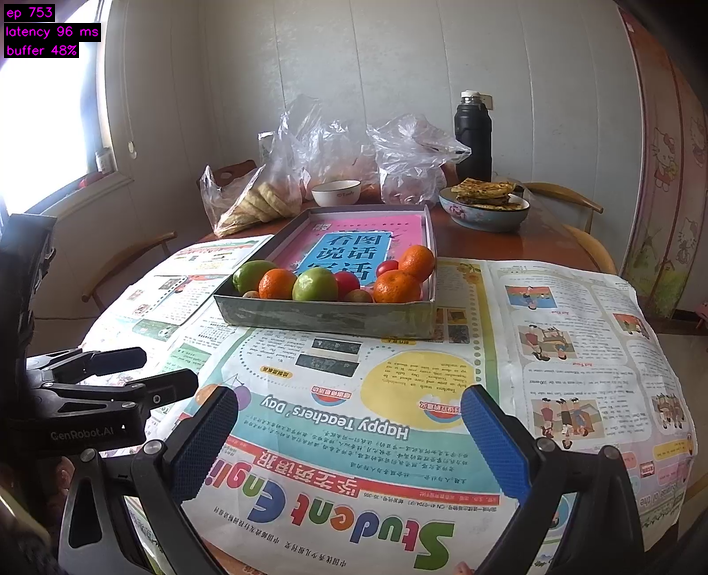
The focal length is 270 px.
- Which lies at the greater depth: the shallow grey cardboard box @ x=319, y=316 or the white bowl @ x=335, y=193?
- The white bowl.
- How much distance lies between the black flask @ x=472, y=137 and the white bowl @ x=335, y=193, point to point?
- Approx. 38.6 centimetres.
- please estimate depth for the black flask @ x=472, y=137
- Approx. 53.3 centimetres.
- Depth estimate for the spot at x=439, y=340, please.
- Approx. 23.4 centimetres.
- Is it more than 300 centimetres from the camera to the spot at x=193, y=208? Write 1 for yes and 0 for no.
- 0
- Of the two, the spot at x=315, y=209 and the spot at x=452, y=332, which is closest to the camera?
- The spot at x=452, y=332.
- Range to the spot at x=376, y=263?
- Approx. 33.8 centimetres.
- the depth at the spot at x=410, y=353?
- Approx. 22.6 centimetres.
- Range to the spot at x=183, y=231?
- Approx. 113.0 centimetres.
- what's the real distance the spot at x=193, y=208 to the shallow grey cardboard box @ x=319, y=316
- Approx. 133.0 centimetres.
